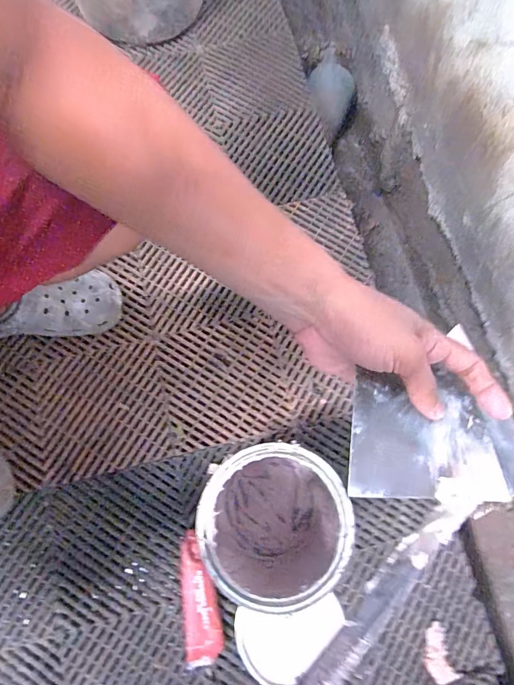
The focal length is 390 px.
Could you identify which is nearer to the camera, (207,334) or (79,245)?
(79,245)

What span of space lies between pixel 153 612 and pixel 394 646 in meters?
0.35

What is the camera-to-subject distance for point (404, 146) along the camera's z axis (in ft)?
2.74

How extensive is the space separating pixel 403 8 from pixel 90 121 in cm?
77.6

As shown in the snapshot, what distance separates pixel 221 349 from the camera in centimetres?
66.2

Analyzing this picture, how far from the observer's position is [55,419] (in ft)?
2.06

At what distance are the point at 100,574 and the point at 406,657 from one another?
1.504 feet

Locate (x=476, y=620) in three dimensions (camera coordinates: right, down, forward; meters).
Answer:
(0.320, 0.407, 0.565)

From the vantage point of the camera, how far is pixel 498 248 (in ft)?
2.02

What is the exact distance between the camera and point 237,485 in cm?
61.5

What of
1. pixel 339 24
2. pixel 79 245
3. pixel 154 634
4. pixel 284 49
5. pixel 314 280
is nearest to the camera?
pixel 314 280

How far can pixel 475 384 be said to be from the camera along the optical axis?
30.3 centimetres

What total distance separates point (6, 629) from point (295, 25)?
1.53 meters

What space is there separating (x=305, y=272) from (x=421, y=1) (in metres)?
0.70

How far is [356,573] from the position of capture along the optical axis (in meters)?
0.59

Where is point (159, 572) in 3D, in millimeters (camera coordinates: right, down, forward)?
(-146, 345, 582)

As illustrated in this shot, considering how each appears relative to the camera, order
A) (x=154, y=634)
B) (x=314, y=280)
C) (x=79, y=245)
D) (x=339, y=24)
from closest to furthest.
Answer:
(x=314, y=280) → (x=79, y=245) → (x=154, y=634) → (x=339, y=24)

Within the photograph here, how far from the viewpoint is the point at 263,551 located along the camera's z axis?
57.6cm

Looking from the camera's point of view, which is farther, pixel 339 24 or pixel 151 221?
pixel 339 24

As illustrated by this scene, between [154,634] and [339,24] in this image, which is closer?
[154,634]

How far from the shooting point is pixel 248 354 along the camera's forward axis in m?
0.66

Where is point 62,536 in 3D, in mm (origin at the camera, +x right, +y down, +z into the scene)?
(-293, 293, 586)

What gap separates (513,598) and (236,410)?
1.987 feet
